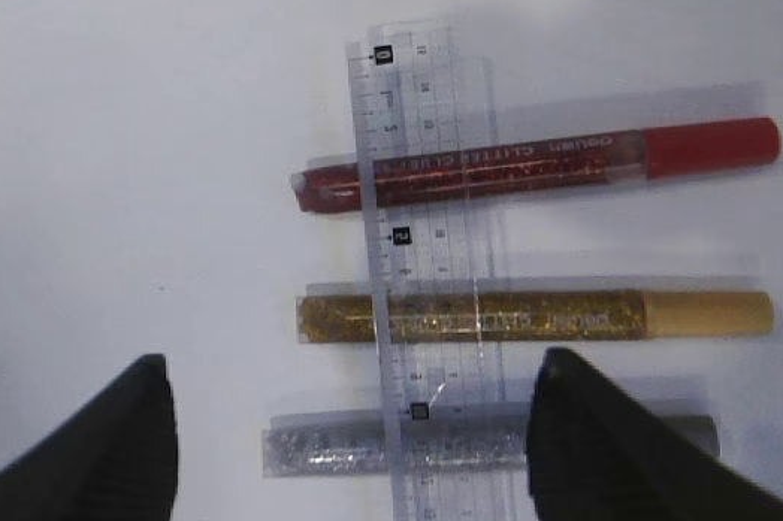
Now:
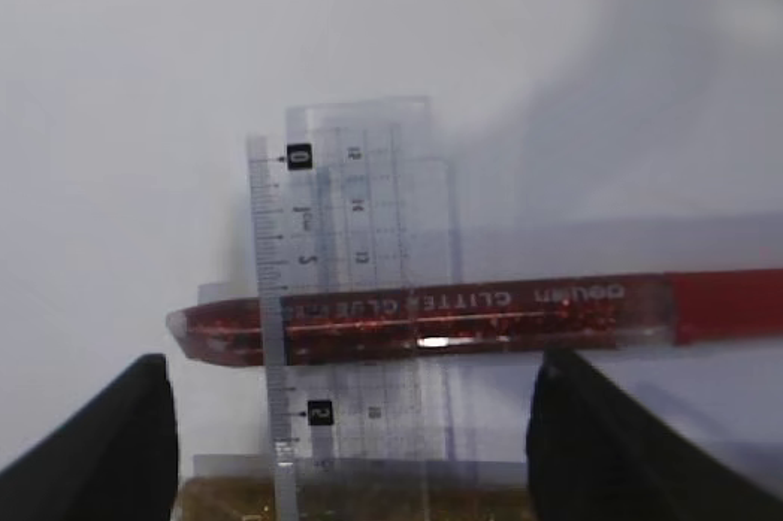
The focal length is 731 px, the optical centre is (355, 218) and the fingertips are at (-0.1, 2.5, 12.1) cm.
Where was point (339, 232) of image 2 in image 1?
[413, 107]
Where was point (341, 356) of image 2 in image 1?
[415, 196]
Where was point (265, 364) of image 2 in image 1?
[362, 205]
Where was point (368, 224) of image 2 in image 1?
[432, 100]
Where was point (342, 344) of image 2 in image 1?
[416, 188]
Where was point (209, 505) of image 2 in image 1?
[323, 310]
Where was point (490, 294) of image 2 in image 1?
[519, 149]
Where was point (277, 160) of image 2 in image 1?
[367, 58]
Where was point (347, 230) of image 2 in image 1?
[418, 105]
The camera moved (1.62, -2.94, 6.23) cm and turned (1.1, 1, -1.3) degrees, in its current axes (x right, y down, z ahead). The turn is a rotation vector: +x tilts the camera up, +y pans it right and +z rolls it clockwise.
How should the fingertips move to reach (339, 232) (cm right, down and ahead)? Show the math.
Match in image 1: (413, 107)
Lens distortion: small
Without the rotation = (413, 107) rotated by (-1.1, -1, 1.3) degrees = (402, 123)
Shift in y = 123 - 232 = -109 px
Pixels from centre = 123 - 218 = -95 px
Depth = (focal length * move down - pixels from centre * move ahead) / shift = (731 * (-2.94) - (-95) * 6.23) / (-109) = (-2149.14 - (-591.85)) / (-109) = -1557.29 / (-109) = 14.3 cm
Right of the camera = (x - centre x) * depth / focal length = (339 - 355) * 14.3 / 731 = -0.3 cm
Down from the camera = (y - centre y) * depth / focal length = (232 - 218) * 14.3 / 731 = 0.3 cm
From the fingertips = (right, down, depth) - fingertips = (-0.3, 0.3, 14.3) - (-0.1, 2.5, 12.1) = (-0.2, -2.2, 2.2) cm
Between the fingers? no
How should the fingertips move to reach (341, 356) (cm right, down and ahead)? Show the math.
Match in image 1: (415, 196)
Lens distortion: small
Without the rotation = (415, 196) rotated by (-1.1, -1, 1.3) degrees = (402, 211)
Shift in y = 211 - 356 = -145 px
Pixels from centre = 211 - 218 = -7 px
Depth = (focal length * move down - pixels from centre * move ahead) / shift = (731 * (-2.94) - (-7) * 6.23) / (-145) = (-2149.14 - (-43.61)) / (-145) = -2105.53 / (-145) = 14.5 cm
Right of the camera = (x - centre x) * depth / focal length = (341 - 355) * 14.5 / 731 = -0.3 cm
Down from the camera = (y - centre y) * depth / focal length = (356 - 218) * 14.5 / 731 = 2.7 cm
From the fingertips = (right, down, depth) - fingertips = (-0.3, 2.7, 14.5) - (-0.1, 2.5, 12.1) = (-0.2, 0.2, 2.4) cm
Between the fingers? no
